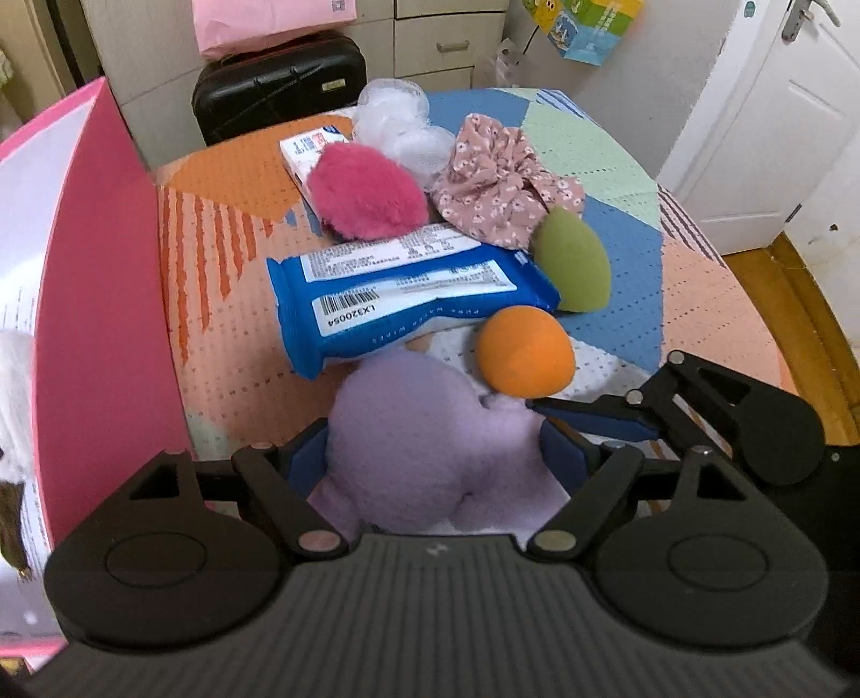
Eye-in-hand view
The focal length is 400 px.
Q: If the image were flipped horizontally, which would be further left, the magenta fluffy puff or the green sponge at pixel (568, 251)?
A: the green sponge
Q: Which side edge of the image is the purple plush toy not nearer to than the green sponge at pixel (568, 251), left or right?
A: right
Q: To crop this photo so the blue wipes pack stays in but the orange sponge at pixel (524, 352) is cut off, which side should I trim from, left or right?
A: right
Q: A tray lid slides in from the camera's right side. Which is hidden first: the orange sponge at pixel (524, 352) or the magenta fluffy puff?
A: the orange sponge
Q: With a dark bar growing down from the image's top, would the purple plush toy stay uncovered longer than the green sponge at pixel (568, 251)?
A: yes
